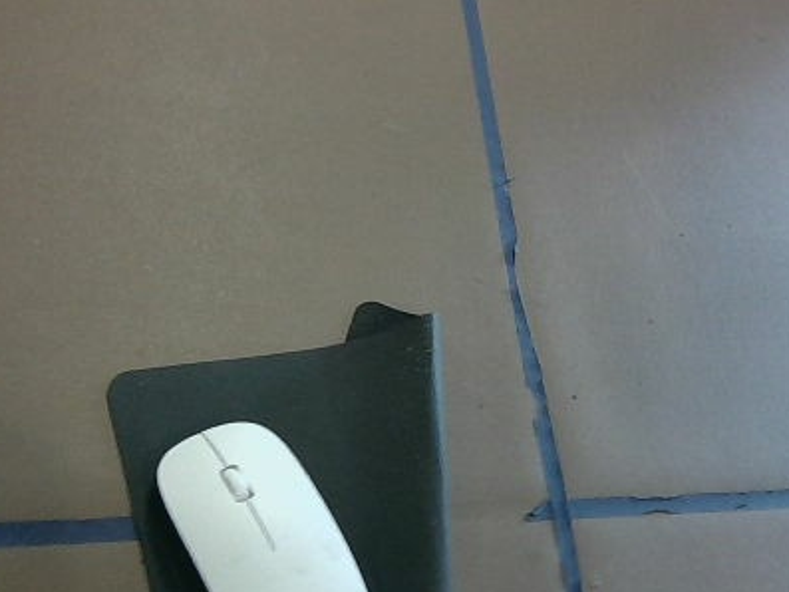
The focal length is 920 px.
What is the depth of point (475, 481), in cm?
43.1
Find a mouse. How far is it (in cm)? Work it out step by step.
Pixel: (265, 541)
Edge pixels: (207, 587), (335, 523)
Apparent size = √((335 - 207)² + (587 - 523)²) = 143 px
True size ≈ 5.7 cm
Distance = focal length × true size / apparent size = 920 × 5.7 / 143 = 36.7 cm
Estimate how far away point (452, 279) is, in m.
0.462
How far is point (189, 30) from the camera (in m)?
0.450
